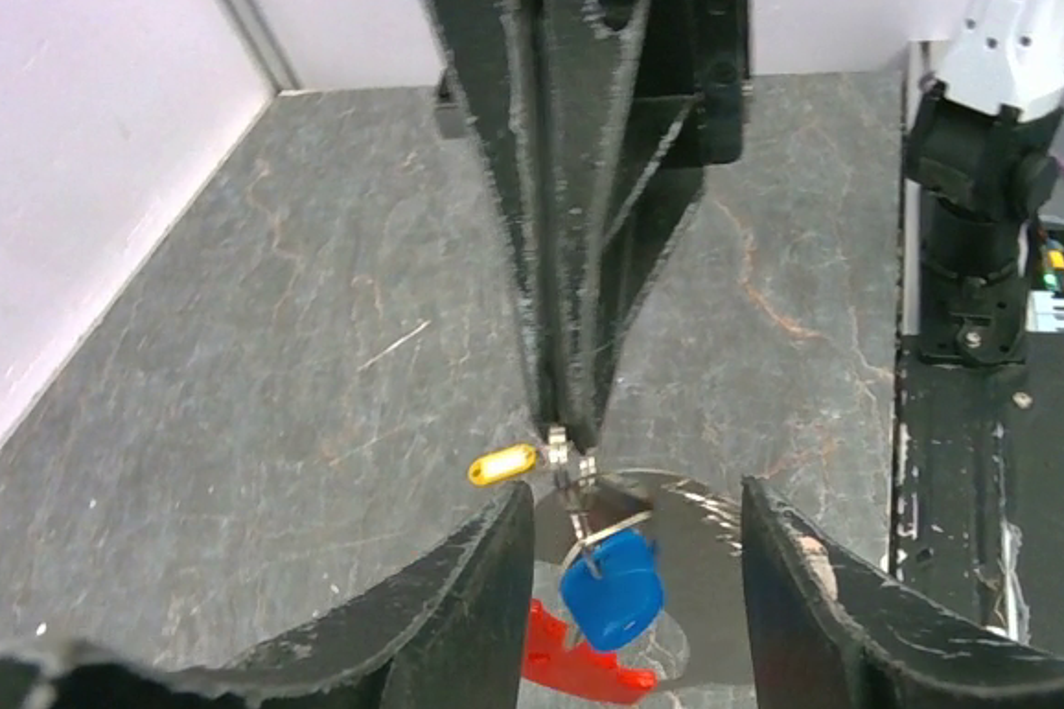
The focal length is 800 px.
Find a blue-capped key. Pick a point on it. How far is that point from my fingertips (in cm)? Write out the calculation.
Where the fingertips would meet: at (633, 494), depth ≈ 14.9 cm
Blue-capped key: at (612, 599), depth ≈ 17.8 cm
Forward = object depth - fingertip depth = 17.8 - 14.9 = 2.9 cm
Right of the fingertips ≈ -0.5 cm
Down from the fingertips ≈ 2.7 cm
Straight-line distance = √(forward² + right² + down²) = √(2.9² + (-0.5)² + 2.7²) = 4.0 cm
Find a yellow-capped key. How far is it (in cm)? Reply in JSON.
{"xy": [514, 461], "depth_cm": 54.9}
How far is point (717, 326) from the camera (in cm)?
60.2
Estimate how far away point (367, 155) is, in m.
0.822
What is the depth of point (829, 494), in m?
0.504
